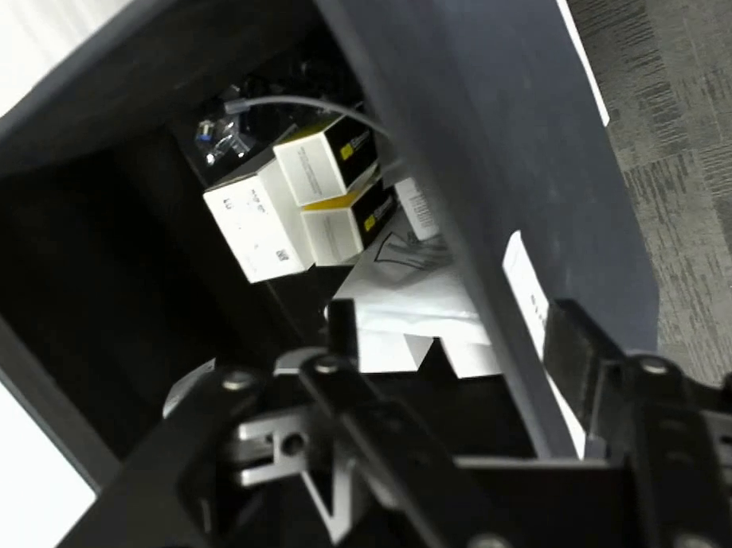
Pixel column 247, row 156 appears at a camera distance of 54 cm.
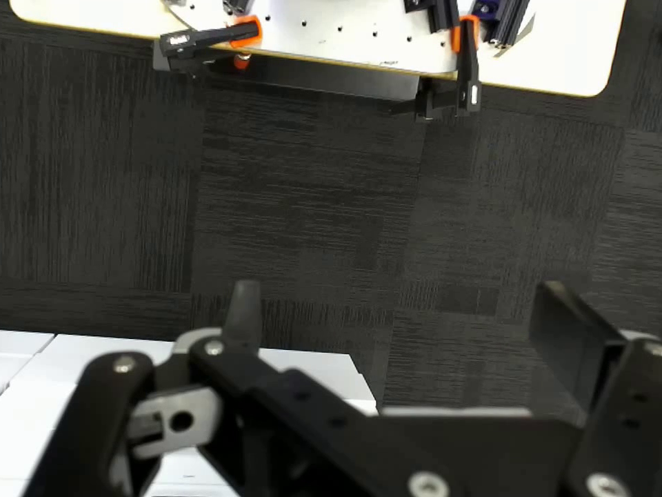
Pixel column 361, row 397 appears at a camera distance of 118 cm.
